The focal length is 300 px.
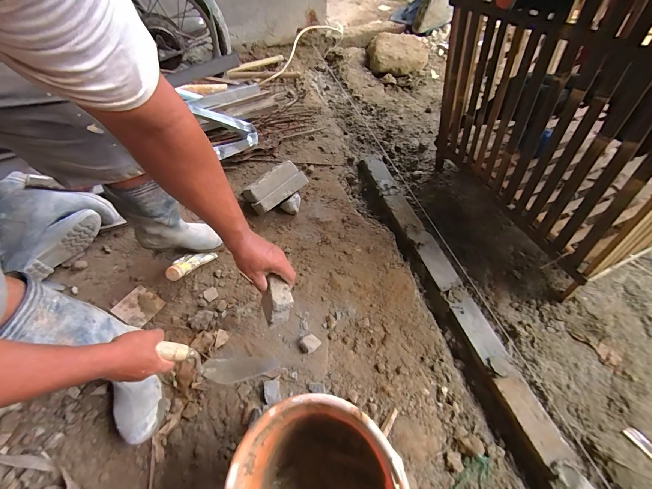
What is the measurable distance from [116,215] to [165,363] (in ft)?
2.18

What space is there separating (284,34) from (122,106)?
1.67 metres

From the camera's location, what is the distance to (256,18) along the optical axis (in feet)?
4.99

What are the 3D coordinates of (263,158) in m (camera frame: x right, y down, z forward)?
(-0.260, -0.354, 1.222)

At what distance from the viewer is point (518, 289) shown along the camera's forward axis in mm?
900

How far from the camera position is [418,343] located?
2.605 feet

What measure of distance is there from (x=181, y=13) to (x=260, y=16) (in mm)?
502

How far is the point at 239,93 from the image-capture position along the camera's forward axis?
1.20 metres

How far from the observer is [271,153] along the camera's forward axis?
1229mm

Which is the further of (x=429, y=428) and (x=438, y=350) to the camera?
(x=438, y=350)

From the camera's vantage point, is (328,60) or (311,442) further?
(328,60)

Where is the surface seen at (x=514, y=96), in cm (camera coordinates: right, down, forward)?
(61.2, -48.1, 96.0)

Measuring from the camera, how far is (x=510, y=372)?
736 millimetres

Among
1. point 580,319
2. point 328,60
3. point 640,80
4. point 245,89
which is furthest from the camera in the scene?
point 328,60

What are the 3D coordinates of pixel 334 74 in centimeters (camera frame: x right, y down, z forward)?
(4.5, -94.1, 163.9)

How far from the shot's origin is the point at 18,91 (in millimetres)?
390

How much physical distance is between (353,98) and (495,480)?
1.55m

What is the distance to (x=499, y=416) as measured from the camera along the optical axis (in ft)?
2.37

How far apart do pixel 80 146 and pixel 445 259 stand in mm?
917

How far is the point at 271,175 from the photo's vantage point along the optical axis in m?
1.05

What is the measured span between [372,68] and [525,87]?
3.141 ft

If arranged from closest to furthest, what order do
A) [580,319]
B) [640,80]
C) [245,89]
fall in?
[640,80]
[580,319]
[245,89]
